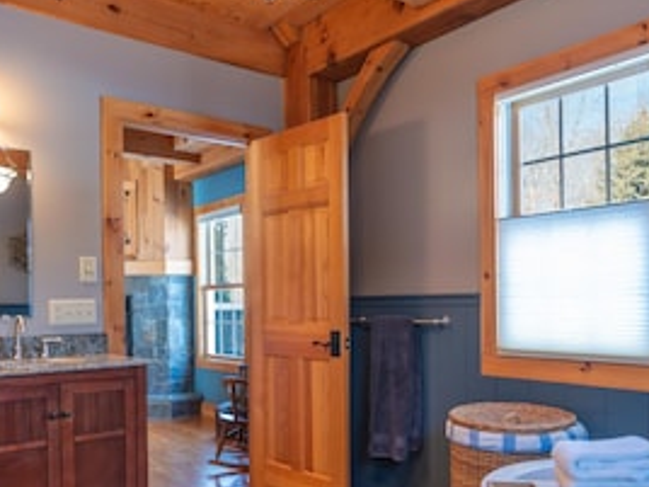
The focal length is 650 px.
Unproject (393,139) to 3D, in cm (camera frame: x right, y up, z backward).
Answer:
(40, 55, -359)

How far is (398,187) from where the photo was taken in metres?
3.53

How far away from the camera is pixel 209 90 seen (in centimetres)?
382

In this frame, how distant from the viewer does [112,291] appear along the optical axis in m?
3.30

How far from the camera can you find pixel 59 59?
131 inches

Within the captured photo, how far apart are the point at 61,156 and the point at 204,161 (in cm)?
294

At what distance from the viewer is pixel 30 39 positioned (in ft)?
10.7

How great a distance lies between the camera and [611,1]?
265 cm

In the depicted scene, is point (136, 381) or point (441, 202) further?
point (441, 202)

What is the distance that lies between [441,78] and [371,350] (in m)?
1.44

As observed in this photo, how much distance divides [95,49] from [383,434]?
2441 mm

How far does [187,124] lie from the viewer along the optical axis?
12.2ft

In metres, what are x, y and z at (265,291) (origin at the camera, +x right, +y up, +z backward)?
(-0.32, -0.30, -3.71)

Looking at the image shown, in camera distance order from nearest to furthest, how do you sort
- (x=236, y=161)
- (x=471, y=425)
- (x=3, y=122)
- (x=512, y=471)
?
(x=512, y=471) → (x=471, y=425) → (x=3, y=122) → (x=236, y=161)

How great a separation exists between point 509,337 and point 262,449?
1.61 metres

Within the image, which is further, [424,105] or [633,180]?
[424,105]

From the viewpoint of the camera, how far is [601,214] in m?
2.62

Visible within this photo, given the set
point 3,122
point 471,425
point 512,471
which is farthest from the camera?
point 3,122

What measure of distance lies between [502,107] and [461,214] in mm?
528

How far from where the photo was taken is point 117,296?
3319mm

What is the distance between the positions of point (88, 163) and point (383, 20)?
1.65 m

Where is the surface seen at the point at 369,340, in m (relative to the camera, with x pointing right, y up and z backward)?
(0.27, -0.56, -3.57)
